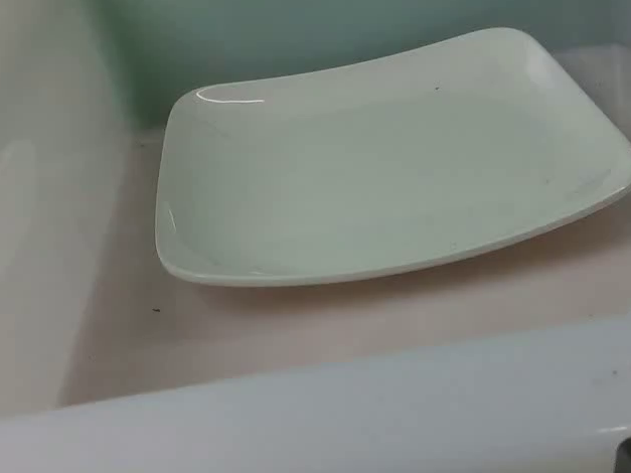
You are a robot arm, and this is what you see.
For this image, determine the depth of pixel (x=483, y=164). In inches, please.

About 18.6in

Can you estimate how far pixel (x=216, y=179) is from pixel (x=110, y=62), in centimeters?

About 13.2cm

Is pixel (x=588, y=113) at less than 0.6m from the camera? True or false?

True

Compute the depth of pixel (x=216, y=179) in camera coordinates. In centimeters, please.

About 50.3cm

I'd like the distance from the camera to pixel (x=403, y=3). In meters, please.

About 0.589m

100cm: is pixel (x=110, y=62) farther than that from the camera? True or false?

False

